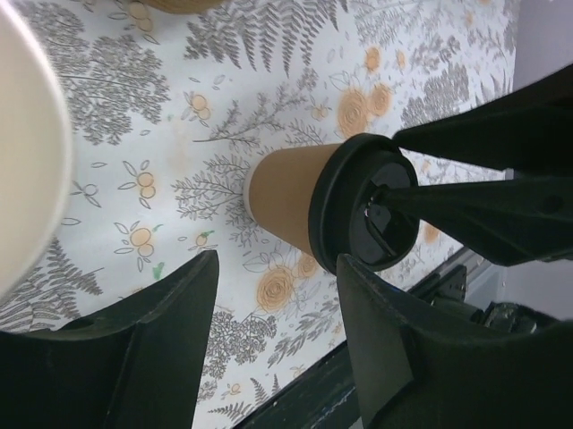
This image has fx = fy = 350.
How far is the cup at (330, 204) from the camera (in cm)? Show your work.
True size ≈ 7.3 cm
Endpoints: (327, 145), (335, 272)
Size in the image = √((335 - 327)² + (272 - 145)²) = 127 px
Distance = focal length · true size / size in the image = 350 · 7.3 / 127 = 20.1 cm
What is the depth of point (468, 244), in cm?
19.9
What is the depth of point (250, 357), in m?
0.303
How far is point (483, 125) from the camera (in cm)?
18.1
